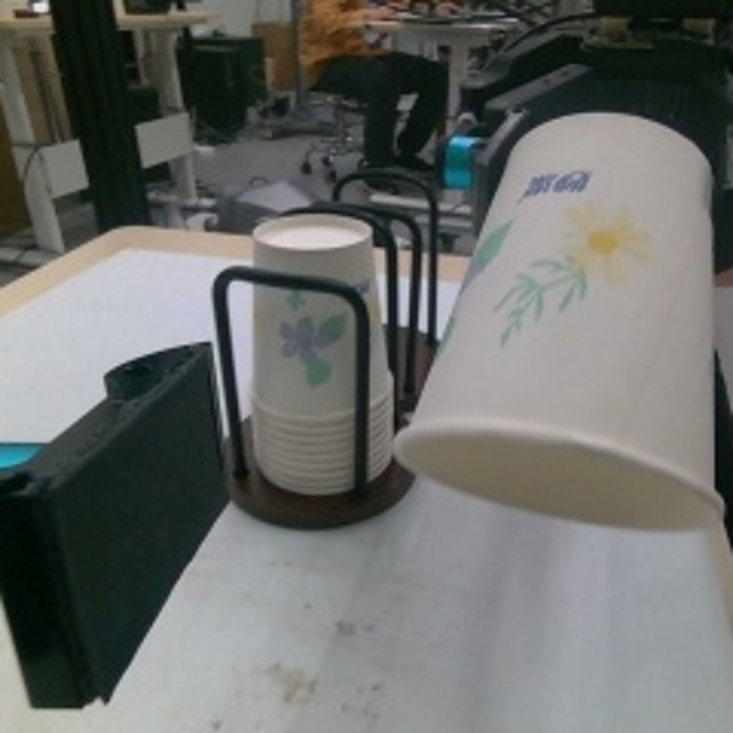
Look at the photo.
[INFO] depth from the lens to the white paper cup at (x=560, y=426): 11 centimetres
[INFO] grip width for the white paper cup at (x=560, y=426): 5 centimetres
